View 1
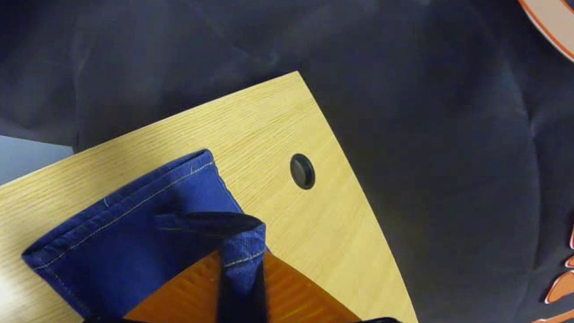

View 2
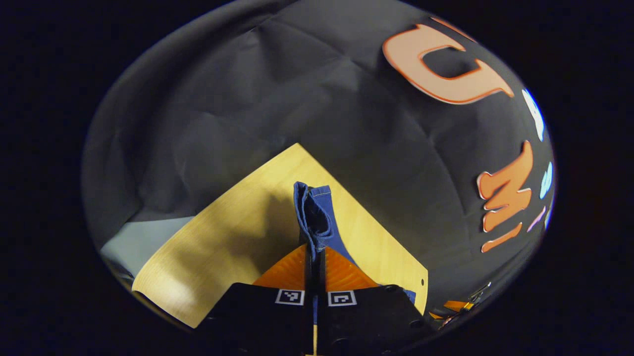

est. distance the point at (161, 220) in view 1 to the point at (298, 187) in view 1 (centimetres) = 23.1
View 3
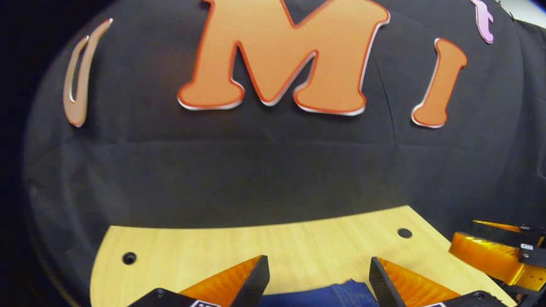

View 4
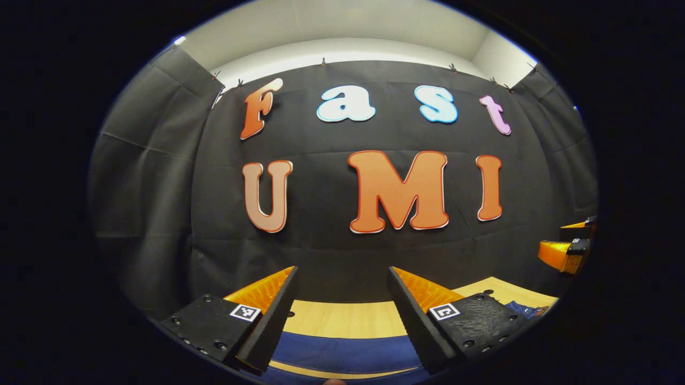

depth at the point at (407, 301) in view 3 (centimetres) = 5.2
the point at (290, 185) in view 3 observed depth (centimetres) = 35.3
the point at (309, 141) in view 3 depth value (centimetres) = 30.5
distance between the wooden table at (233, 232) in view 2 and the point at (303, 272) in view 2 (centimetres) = 24.3
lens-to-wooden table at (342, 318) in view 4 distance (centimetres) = 57.0
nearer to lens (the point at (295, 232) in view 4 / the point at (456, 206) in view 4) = point at (456, 206) in view 4
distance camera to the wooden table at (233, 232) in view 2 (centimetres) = 26.8
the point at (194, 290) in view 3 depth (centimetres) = 7.7
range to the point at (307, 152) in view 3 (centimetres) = 31.6
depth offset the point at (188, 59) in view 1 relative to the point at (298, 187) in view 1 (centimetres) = 15.6
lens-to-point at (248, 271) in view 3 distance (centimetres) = 10.5
